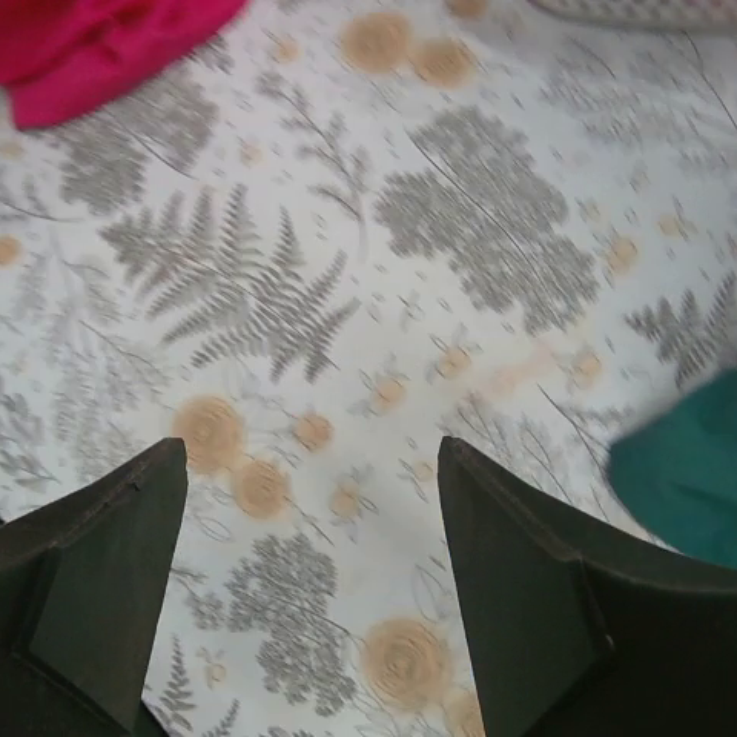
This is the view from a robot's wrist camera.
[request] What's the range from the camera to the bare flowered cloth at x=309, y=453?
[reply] 30 centimeters
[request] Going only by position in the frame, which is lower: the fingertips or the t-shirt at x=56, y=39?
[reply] the fingertips
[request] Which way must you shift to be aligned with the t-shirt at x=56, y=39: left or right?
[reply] left
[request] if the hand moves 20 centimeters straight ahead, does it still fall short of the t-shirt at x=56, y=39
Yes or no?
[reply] yes
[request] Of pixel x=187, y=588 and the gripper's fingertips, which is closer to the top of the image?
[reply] the gripper's fingertips
